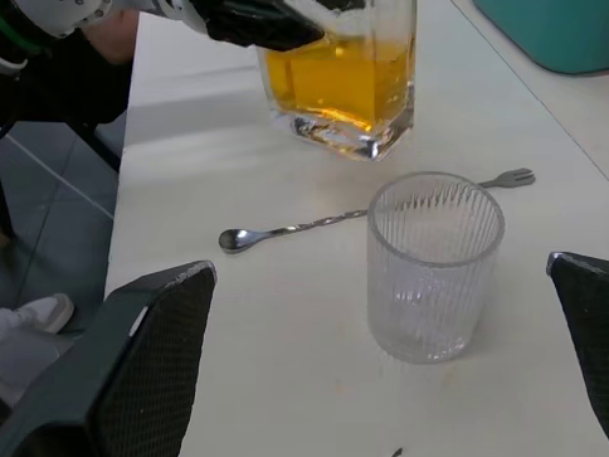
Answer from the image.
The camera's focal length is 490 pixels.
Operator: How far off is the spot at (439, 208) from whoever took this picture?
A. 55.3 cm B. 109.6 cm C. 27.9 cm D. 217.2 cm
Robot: C. 27.9 cm
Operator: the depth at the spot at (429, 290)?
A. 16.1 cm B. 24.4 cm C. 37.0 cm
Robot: B. 24.4 cm
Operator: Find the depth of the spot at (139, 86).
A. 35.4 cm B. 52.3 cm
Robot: B. 52.3 cm
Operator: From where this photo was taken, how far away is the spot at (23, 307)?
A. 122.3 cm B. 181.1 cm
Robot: A. 122.3 cm
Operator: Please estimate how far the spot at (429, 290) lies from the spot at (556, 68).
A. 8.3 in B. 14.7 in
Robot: B. 14.7 in
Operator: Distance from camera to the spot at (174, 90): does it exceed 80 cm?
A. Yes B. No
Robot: B. No
